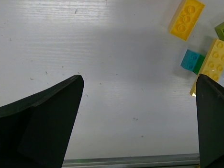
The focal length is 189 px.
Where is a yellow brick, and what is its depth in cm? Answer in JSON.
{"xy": [186, 17], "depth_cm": 28.7}
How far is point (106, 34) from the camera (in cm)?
30.2
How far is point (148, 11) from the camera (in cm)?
30.1
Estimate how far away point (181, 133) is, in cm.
36.5
